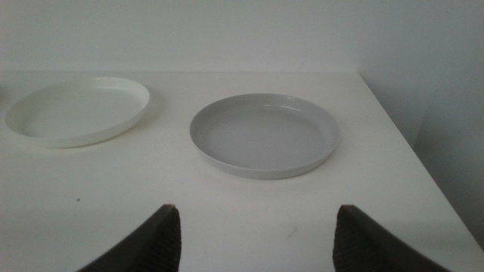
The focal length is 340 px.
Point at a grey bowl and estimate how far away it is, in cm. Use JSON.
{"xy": [264, 135], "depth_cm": 45.0}
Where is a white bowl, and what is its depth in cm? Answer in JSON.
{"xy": [77, 109], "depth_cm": 50.1}
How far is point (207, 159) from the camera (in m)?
0.384
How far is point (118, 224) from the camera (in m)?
0.321
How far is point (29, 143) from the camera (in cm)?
41.9
